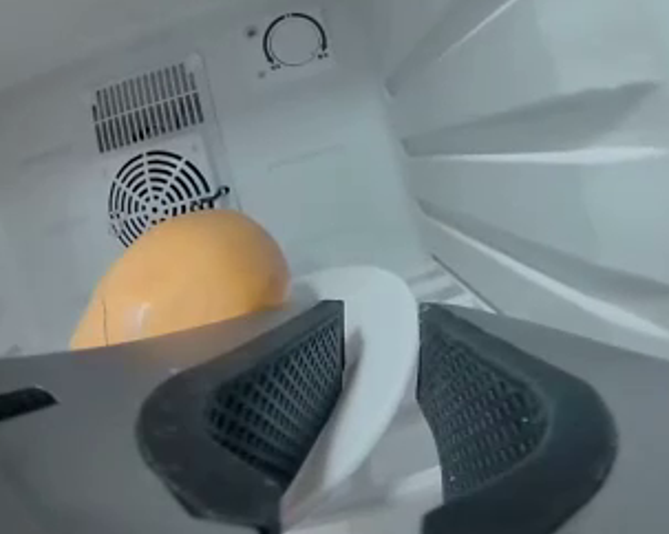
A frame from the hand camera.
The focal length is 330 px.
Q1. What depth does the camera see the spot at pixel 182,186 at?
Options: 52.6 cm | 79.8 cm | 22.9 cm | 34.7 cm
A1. 22.9 cm

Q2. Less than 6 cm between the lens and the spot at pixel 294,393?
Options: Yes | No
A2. No

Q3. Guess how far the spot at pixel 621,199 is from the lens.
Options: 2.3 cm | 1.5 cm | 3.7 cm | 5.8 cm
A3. 5.8 cm

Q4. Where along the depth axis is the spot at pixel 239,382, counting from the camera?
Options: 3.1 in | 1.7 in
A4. 3.1 in

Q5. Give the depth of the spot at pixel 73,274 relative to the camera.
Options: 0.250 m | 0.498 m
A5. 0.250 m

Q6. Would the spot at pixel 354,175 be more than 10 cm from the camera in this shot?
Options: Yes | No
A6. Yes

